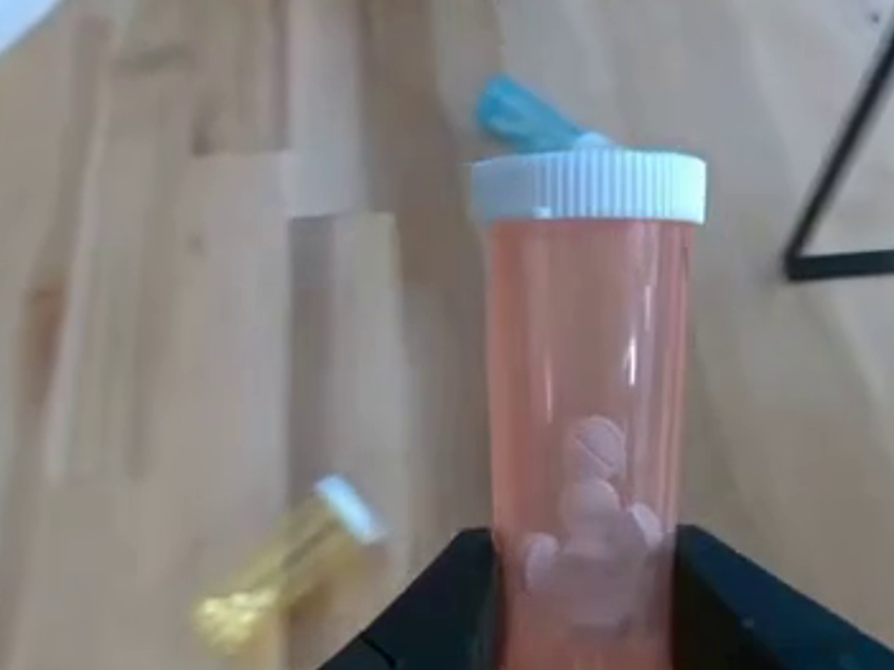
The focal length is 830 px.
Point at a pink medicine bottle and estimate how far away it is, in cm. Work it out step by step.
Position in the image: (589, 215)
Endpoints: (492, 426), (678, 426)
Span in the image = 678 - 492 = 186 px
Physical span ~ 2.2 cm
Depth = focal length * physical span / span in the image = 830 * 2.2 / 186 = 9.8 cm
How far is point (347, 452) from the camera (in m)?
0.299
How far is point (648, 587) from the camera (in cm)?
9.7
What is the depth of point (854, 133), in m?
0.277
